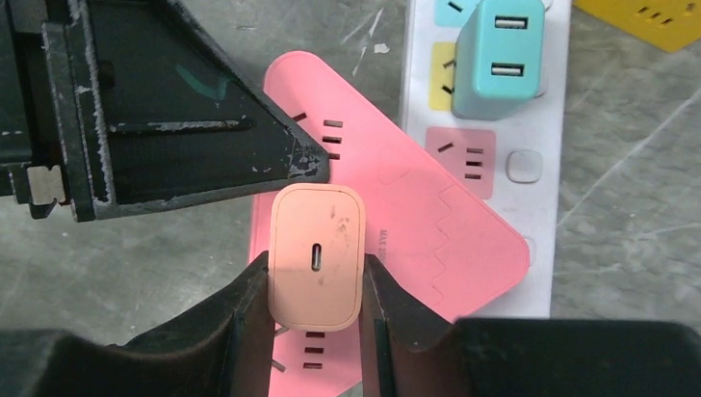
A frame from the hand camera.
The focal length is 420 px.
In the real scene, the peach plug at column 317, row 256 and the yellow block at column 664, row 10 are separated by 21.0 centimetres, point to point.
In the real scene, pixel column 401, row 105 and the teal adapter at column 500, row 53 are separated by 6.5 centimetres, point to point.
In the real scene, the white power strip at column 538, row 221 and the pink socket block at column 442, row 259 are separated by 6.5 centimetres, point to point.
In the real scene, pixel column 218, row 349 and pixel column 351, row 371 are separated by 10.1 centimetres, point to point.
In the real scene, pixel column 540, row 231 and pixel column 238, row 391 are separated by 16.6 centimetres, point to point.
